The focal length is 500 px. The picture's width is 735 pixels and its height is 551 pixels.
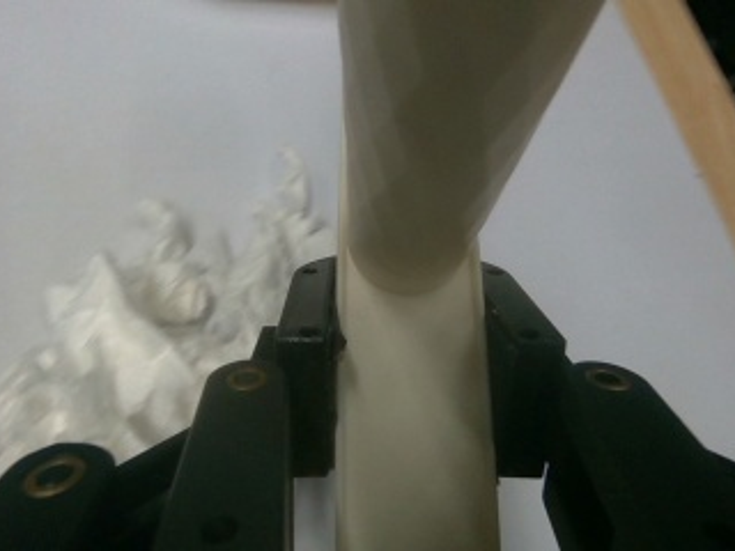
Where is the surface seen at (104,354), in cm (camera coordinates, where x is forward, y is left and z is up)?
(14.2, 7.7, -2.3)

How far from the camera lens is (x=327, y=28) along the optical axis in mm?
258

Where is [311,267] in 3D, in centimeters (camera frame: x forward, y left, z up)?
(11.4, 1.3, 0.2)

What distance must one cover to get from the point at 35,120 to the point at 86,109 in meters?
0.020

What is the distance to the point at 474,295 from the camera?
91 millimetres

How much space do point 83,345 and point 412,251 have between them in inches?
4.34

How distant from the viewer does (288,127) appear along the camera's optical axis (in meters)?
0.231

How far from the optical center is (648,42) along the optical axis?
0.365m

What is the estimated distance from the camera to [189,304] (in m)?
0.181

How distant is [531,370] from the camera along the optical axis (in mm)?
78

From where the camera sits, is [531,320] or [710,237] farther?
[710,237]

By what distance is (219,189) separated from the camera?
21.1 cm

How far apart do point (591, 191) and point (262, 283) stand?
0.187 m

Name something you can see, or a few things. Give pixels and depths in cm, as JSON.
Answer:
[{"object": "brush handle", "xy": [407, 437], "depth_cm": 8.0}, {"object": "scraps", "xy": [150, 334], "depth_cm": 14.9}]

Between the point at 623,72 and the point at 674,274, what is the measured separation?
13.3 cm

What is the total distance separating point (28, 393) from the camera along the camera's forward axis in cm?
13.3

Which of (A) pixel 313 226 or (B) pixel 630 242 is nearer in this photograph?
(A) pixel 313 226

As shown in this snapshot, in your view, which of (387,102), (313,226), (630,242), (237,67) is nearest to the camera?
(387,102)
